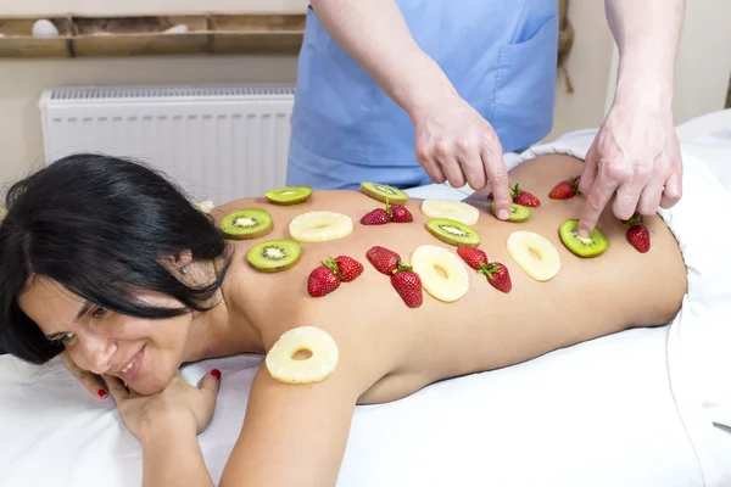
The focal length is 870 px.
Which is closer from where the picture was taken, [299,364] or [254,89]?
[299,364]

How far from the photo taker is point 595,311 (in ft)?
4.74

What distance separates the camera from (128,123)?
9.52 ft

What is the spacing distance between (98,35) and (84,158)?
1696mm

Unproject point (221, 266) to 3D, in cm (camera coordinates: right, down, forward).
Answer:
(-23, 4, 136)

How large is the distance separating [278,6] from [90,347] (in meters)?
2.00

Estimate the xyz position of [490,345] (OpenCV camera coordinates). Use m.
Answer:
(0.20, 0.16, 1.36)

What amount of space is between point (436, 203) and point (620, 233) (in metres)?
0.33

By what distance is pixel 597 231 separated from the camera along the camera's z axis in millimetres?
1499

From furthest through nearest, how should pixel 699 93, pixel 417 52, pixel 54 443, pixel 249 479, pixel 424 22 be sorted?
pixel 699 93 → pixel 424 22 → pixel 417 52 → pixel 54 443 → pixel 249 479

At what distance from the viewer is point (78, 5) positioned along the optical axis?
2.84 m

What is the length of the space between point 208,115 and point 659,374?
1.96 m

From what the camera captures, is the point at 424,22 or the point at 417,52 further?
the point at 424,22

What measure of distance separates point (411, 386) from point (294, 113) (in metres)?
0.85

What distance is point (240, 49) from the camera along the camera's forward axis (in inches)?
116

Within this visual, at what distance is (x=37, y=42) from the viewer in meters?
2.78

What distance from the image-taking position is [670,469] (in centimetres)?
129

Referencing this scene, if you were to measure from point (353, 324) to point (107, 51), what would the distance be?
1974 mm

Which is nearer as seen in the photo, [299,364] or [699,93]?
[299,364]

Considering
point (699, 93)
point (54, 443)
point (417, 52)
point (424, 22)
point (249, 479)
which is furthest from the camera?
point (699, 93)

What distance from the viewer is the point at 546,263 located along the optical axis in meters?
1.42

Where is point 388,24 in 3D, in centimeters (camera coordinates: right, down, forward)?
(4, -38, 150)

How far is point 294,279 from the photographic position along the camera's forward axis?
51.3 inches
